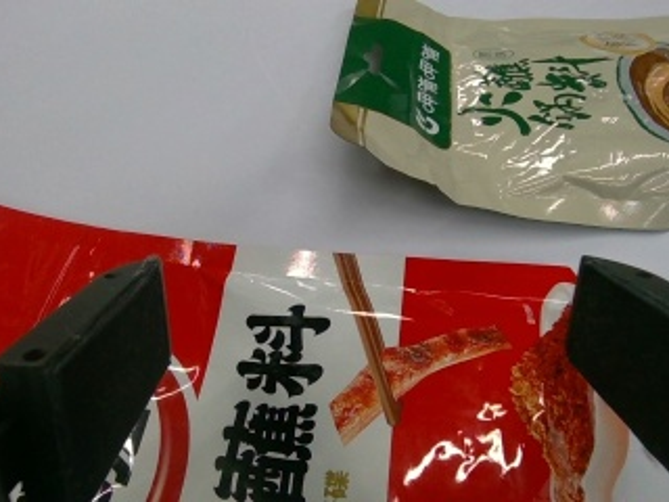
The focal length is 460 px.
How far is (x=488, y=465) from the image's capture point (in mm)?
110

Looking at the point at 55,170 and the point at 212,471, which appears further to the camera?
the point at 55,170

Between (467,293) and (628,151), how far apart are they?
0.280 feet

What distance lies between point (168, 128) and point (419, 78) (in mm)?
111

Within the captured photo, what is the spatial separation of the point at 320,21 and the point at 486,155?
12.0 cm

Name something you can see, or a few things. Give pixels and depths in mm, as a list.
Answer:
- red sauce packet [314,377]: 128 mm

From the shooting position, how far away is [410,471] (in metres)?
0.111

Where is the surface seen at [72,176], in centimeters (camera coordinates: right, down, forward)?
(-11.0, -3.1, 18.4)

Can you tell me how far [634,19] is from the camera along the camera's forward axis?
222mm

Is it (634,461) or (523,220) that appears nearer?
(634,461)

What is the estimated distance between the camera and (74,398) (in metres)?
0.060

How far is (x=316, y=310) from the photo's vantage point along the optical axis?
14.0cm

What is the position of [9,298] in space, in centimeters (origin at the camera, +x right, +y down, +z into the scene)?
(-10.7, 1.5, 14.4)

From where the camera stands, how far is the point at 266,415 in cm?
12.5

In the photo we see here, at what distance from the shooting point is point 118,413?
0.072 metres

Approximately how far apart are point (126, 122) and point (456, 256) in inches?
6.06

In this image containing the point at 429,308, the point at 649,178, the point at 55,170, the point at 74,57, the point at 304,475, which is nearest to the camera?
the point at 304,475

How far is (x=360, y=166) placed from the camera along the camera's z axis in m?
0.183
